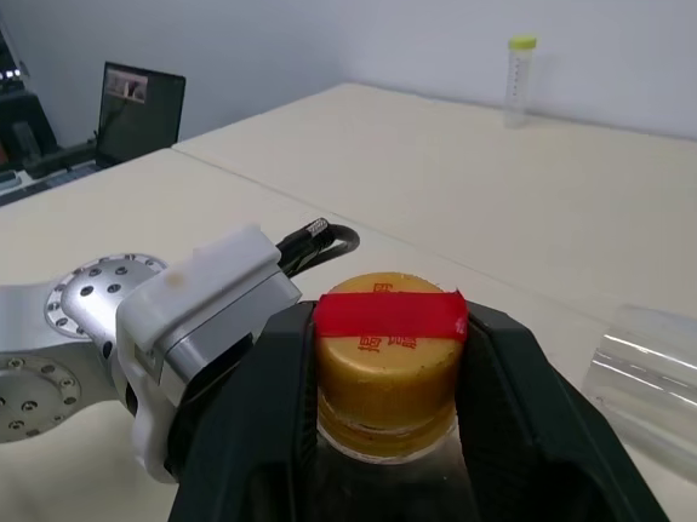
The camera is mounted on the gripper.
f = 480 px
**Between point <164, 440> and the yellow cap at pixel <389, 356>, what's the distance?**
about 4.7 in

**Between point <313, 234> and point <5, 423>, what's the distance?**
about 6.2 in

**Between point <156, 269> and point <369, 317>, what's the distance?**
about 6.0 in

**Between point <11, 181> and point <412, 345>, what's the distance?**
about 46.8 in

**Note to self: check how much farther point <5, 423> is from the camera than the yellow cap at pixel <389, 356>.**
about 4.5 in

**Quick one: depth of point <11, 181>?**
about 39.2 in

**how far away is point <313, 234> from the camera in this shot**
about 6.4 in

